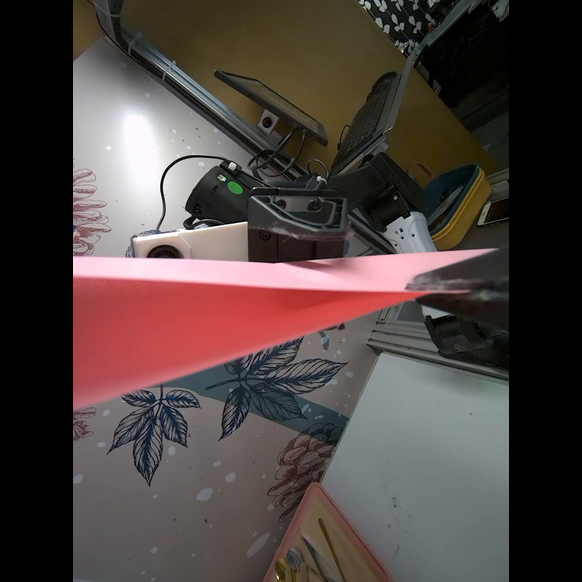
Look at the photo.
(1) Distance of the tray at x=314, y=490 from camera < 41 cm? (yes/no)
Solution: No.
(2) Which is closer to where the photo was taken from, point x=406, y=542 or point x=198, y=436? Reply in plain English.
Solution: Depth-wise, of point x=406, y=542 and point x=198, y=436, the nearer is point x=406, y=542.
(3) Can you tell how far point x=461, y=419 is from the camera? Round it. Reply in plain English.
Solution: The distance between the lens and point x=461, y=419 is 46 cm.
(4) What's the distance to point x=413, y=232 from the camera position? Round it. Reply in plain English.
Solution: The distance between the lens and point x=413, y=232 is 42 cm.
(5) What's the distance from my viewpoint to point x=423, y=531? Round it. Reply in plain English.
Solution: The camera is separated from point x=423, y=531 by 42 cm.
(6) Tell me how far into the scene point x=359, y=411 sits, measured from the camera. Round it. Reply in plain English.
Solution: Seen from the camera, point x=359, y=411 lies at a depth of 65 cm.
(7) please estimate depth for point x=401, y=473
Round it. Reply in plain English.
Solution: From the lens, point x=401, y=473 is about 49 cm away.
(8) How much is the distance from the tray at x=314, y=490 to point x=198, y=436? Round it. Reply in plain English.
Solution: A string stretched from the tray at x=314, y=490 to point x=198, y=436 would measure 31 cm.
